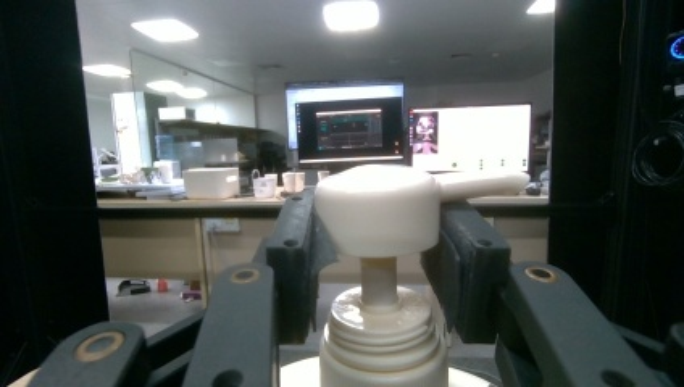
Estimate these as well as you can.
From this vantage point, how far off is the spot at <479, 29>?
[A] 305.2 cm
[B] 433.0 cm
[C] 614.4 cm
B
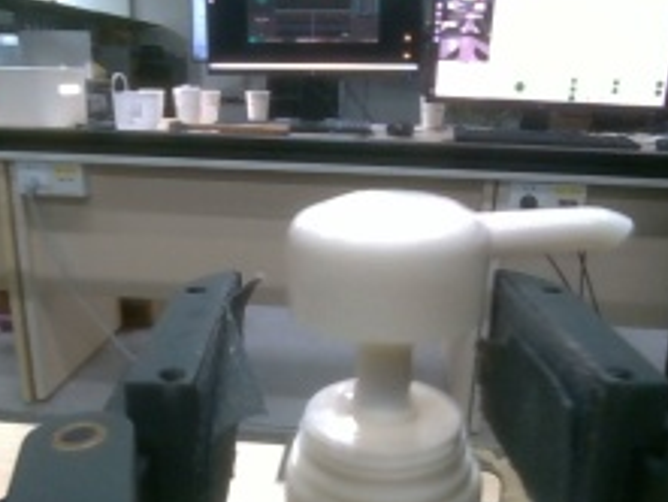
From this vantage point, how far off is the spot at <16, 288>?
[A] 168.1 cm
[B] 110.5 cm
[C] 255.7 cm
A
